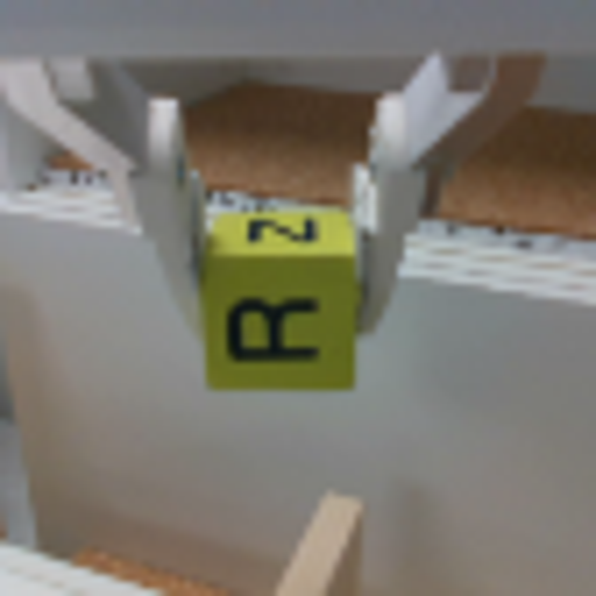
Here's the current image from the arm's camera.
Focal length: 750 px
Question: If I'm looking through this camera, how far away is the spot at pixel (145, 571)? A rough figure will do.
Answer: Roughly 47 cm from the viewpoint.

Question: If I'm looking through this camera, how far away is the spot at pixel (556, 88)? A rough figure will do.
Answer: Roughly 68 cm from the viewpoint.

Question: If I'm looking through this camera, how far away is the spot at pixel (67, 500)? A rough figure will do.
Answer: Roughly 48 cm from the viewpoint.

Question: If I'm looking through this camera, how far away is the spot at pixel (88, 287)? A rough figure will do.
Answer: Roughly 41 cm from the viewpoint.

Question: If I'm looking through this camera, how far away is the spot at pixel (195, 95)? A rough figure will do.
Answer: Roughly 64 cm from the viewpoint.

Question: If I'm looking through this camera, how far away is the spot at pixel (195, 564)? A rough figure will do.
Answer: Roughly 46 cm from the viewpoint.

